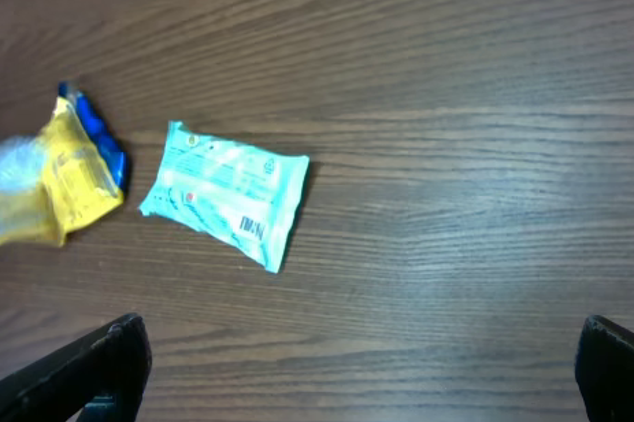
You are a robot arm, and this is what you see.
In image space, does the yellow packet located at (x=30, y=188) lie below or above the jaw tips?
The yellow packet located at (x=30, y=188) appears above the jaw tips in the picture.
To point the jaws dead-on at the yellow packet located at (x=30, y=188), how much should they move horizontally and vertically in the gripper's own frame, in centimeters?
Shift 30.5 cm to the left and 10.6 cm down.
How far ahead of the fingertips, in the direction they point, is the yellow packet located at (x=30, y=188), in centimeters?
It's 29.0 cm.
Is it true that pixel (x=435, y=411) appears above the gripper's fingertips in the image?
No.
